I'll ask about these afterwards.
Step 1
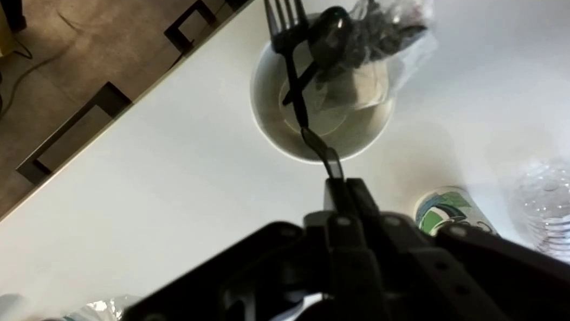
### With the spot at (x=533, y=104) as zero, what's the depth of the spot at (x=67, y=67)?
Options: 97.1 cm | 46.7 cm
97.1 cm

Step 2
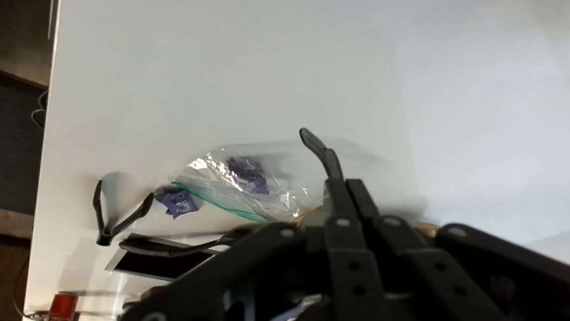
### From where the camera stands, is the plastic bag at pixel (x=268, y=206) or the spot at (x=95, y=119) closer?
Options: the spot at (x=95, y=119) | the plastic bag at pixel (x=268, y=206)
the spot at (x=95, y=119)

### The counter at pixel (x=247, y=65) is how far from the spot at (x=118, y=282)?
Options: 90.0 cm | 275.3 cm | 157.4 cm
90.0 cm

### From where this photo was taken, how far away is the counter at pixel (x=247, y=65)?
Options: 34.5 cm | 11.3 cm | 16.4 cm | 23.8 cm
34.5 cm

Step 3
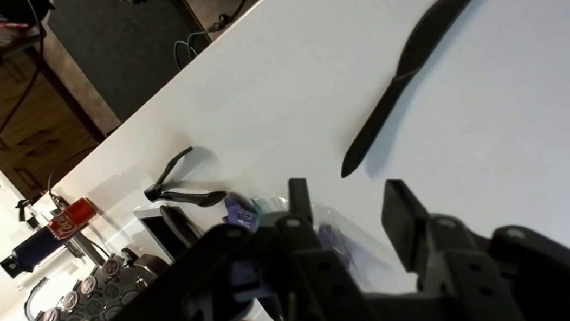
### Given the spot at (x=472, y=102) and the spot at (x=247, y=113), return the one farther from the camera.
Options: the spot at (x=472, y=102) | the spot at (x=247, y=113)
the spot at (x=247, y=113)

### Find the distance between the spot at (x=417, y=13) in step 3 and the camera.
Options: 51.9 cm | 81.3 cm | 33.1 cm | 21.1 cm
21.1 cm

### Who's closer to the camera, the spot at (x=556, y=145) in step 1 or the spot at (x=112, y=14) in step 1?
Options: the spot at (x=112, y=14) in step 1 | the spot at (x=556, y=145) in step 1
the spot at (x=556, y=145) in step 1

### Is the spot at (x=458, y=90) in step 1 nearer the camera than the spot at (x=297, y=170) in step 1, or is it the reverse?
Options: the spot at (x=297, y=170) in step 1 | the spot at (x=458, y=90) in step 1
the spot at (x=458, y=90) in step 1

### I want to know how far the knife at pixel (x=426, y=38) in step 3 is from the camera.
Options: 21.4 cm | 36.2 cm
21.4 cm

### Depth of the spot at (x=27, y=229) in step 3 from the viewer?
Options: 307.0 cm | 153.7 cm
307.0 cm

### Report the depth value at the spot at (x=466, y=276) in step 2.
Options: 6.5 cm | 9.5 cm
9.5 cm

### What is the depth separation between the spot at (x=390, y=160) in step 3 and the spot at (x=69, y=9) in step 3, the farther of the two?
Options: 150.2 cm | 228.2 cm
228.2 cm

